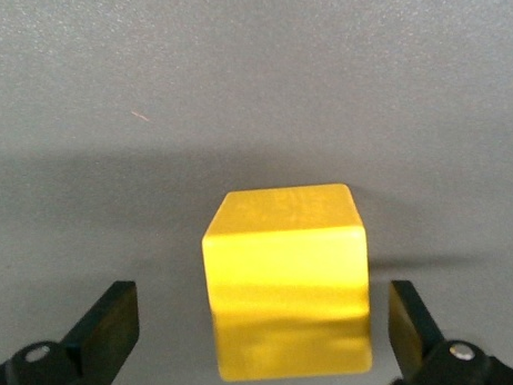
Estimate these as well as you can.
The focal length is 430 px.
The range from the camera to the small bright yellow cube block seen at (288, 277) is 12.4 centimetres.
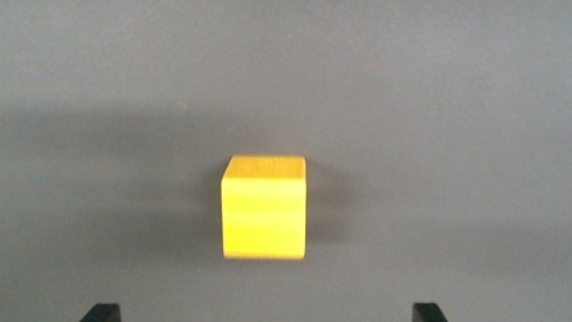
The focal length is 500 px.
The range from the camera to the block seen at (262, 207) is 28.8 centimetres.
